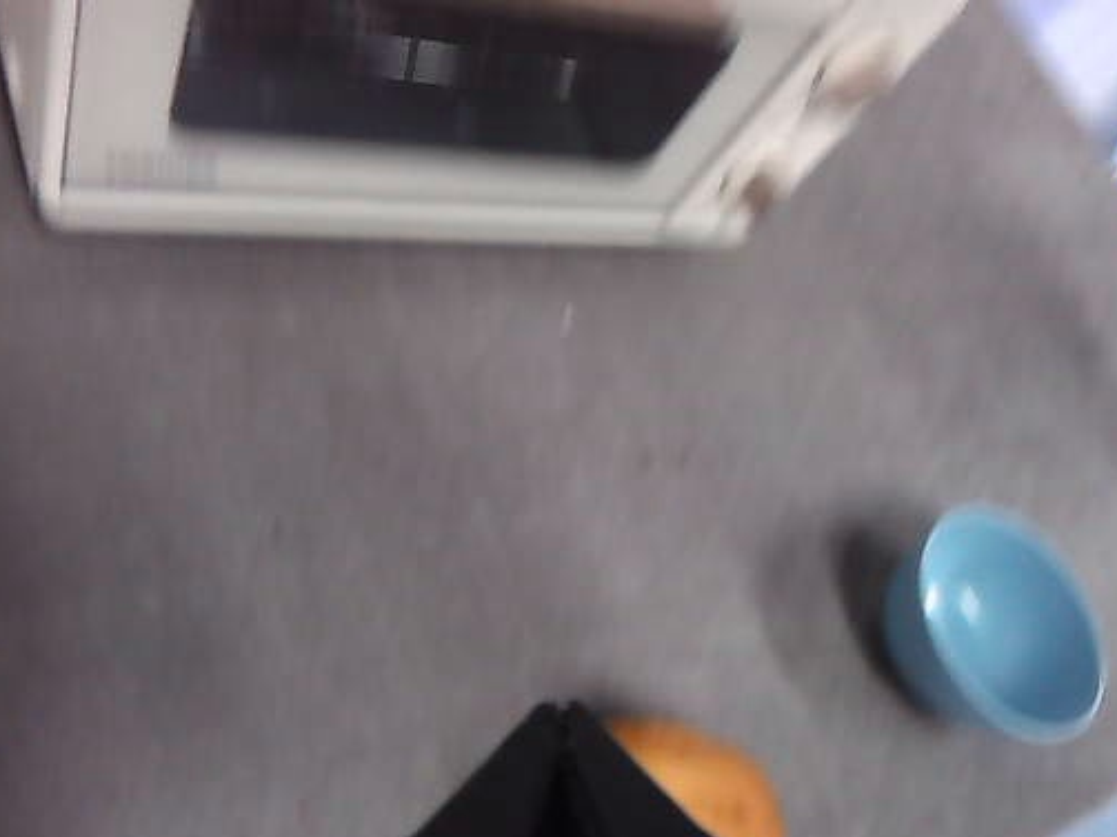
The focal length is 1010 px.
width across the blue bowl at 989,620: 12.1 cm
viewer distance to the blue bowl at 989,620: 55.8 cm
